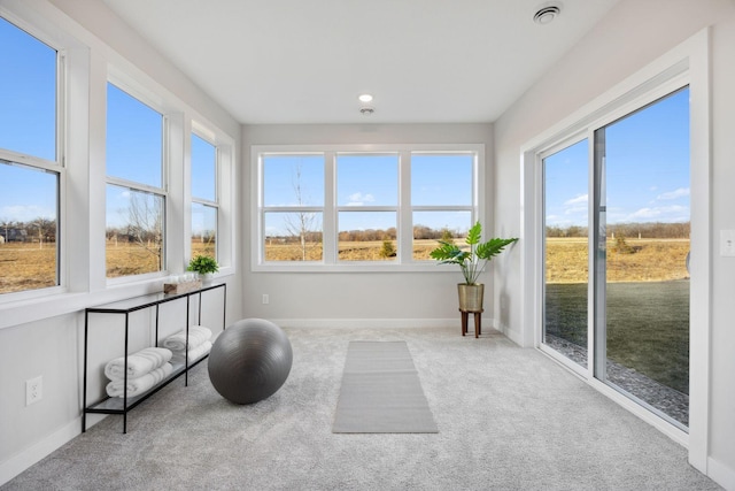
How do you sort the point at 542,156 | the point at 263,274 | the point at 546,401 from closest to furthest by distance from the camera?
the point at 546,401, the point at 542,156, the point at 263,274

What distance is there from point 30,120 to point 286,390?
2.38 m

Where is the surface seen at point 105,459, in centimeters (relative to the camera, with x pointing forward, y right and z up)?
(189, -141, -115)

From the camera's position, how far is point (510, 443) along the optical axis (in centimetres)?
202

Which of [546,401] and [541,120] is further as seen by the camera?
[541,120]

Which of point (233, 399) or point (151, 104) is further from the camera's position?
point (151, 104)

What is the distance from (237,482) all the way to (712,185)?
8.93ft

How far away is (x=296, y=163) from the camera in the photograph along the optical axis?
16.1 feet

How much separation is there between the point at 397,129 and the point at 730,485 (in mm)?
4298

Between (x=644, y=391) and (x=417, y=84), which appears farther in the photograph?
(x=417, y=84)

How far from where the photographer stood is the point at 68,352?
6.75ft

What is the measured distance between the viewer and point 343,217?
4883mm

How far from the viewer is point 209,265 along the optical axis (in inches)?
136

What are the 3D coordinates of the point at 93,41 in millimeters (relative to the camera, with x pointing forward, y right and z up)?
(2256, -1757, 1304)

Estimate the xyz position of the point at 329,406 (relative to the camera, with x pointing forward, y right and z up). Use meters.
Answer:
(2.50, -0.27, -1.14)

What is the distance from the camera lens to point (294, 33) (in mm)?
2676

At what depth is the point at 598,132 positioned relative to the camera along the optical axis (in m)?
2.75

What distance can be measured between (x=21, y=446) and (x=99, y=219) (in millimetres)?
1310

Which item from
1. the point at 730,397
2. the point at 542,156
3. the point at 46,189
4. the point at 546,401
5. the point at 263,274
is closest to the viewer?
the point at 730,397

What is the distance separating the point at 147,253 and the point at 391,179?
10.0 ft

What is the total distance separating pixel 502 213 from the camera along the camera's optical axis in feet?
14.7

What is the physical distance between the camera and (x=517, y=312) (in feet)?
13.3

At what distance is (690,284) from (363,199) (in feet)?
11.8
